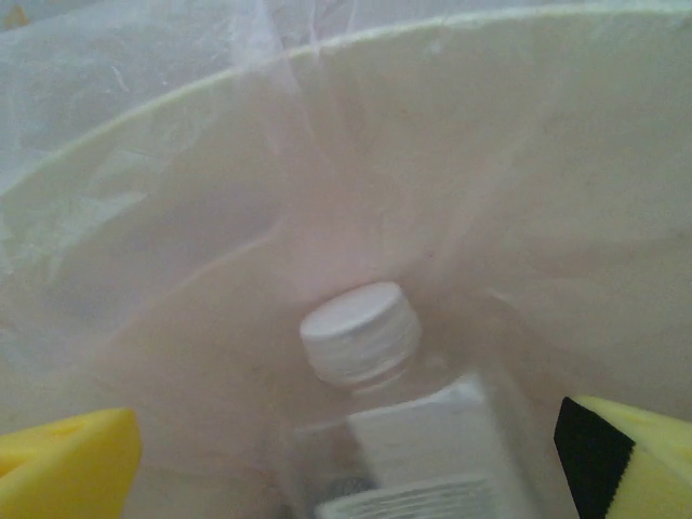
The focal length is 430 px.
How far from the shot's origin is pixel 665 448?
0.066 meters

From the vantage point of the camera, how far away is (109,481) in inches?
3.32

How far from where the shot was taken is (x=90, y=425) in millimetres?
82

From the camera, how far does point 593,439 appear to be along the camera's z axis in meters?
0.079

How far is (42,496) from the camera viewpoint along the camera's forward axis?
67 millimetres

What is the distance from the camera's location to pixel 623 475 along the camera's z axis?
0.234 feet

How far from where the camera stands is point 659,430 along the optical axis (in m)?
0.071

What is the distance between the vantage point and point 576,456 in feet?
0.280
